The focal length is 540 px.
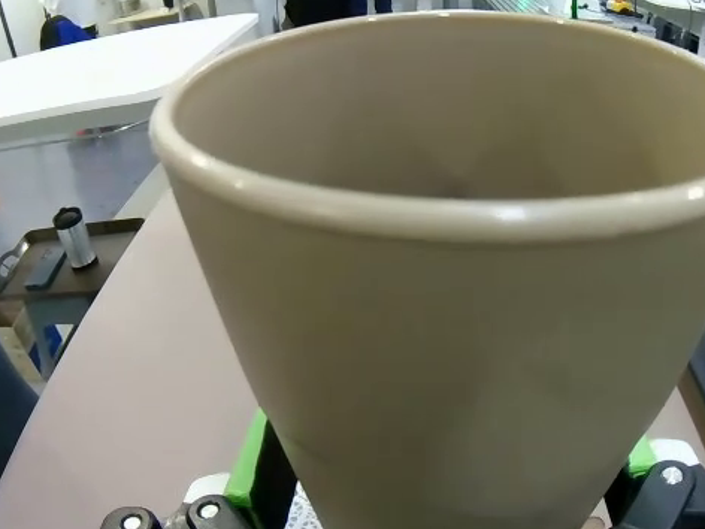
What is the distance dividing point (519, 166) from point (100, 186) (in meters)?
2.803

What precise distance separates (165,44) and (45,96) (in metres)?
0.286

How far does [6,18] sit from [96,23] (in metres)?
1.515

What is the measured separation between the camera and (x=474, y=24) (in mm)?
99

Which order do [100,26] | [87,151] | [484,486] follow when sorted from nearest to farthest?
[484,486]
[87,151]
[100,26]

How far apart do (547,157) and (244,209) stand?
0.243ft

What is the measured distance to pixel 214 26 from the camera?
41.73 inches

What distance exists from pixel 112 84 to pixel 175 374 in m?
0.682

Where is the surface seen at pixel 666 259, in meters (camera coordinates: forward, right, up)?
(0.043, 0.028, 0.000)

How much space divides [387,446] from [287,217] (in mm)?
33

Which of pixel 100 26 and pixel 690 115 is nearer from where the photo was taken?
pixel 690 115

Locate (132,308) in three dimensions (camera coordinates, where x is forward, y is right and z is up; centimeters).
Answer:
(28.2, -12.1, -2.5)

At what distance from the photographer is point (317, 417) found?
0.212ft

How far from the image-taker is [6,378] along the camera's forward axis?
374mm

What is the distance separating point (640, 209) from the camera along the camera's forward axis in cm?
4.1

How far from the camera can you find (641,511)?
0.252 feet

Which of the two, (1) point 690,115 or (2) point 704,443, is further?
(2) point 704,443

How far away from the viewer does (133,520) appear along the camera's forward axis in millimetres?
91

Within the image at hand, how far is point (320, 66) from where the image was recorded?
3.97 inches

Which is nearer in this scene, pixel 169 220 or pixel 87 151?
pixel 169 220

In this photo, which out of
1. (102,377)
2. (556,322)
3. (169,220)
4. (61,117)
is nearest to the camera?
(556,322)

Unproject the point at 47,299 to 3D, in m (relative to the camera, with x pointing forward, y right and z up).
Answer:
(1.080, -0.684, -0.083)

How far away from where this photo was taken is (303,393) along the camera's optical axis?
0.062 meters
